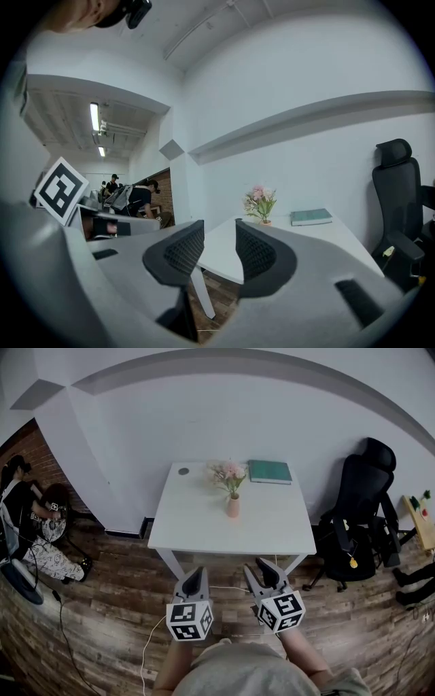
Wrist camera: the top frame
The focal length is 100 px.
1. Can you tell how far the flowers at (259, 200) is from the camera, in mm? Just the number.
420
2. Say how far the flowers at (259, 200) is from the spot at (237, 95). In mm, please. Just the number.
868
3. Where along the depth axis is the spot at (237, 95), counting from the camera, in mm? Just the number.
769
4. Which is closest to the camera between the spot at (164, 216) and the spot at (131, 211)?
spot at (131, 211)
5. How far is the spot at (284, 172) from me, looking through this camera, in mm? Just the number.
695
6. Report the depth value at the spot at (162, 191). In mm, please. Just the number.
2004
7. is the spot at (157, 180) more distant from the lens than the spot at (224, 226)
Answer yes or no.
yes
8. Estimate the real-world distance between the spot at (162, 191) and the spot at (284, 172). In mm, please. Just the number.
2170
